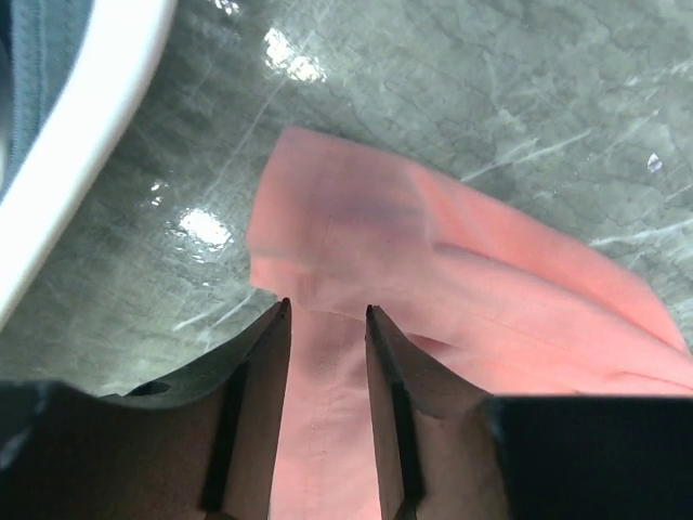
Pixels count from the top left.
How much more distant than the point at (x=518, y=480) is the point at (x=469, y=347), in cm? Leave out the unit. 15.3
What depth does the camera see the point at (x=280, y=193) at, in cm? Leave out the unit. 15.9
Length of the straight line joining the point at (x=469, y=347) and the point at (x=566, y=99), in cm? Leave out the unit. 10.7
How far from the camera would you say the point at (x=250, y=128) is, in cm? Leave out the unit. 15.4
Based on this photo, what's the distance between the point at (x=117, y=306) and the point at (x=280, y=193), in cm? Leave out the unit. 8.2
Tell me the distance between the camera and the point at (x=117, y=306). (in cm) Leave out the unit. 17.0
